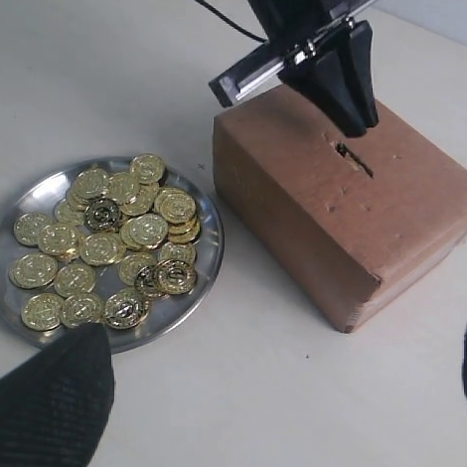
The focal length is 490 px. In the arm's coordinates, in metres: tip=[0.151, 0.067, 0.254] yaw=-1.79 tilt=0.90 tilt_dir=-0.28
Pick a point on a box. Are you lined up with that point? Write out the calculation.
Box: at (362, 215)
Going straight down, the gripper lands at: (243, 457)
Offset right in the image ≈ 0.077 m
Offset up in the image ≈ 0.151 m
Image right, in the arm's axes = (cos(yaw), sin(yaw)) = (cos(-1.79), sin(-1.79)) = (-0.217, -0.976)
Image up, in the arm's axes = (-sin(yaw), cos(yaw)) = (0.976, -0.217)
Move = offset right × image right + offset up × image up = 0.077 × (-0.217, -0.976) + 0.151 × (0.976, -0.217) = (0.131, -0.108) m
Goal = tip + move = (0.151, 0.067) + (0.131, -0.108) = (0.282, -0.041) m
Length of the move = √(0.131² + (-0.108)²) = 0.170 m
Lined up (within 0.02 m)? 0.170 ≥ 0.02, so no
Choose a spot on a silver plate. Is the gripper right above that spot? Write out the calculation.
Silver plate: at (172, 310)
Going straight down, the gripper lands at: (243, 457)
Offset right in the image ≈ -0.063 m
Offset up in the image ≈ 0.110 m
Image right, in the arm's axes = (cos(yaw), sin(yaw)) = (cos(-1.79), sin(-1.79)) = (-0.217, -0.976)
Image up, in the arm's axes = (-sin(yaw), cos(yaw)) = (0.976, -0.217)
Move = offset right × image right + offset up × image up = -0.063 × (-0.217, -0.976) + 0.110 × (0.976, -0.217) = (0.121, 0.038) m
Goal = tip + move = (0.151, 0.067) + (0.121, 0.038) = (0.272, 0.105) m
Length of the move = √(0.121² + 0.038²) = 0.127 m
Lined up (within 0.02 m)? 0.127 ≥ 0.02, so no
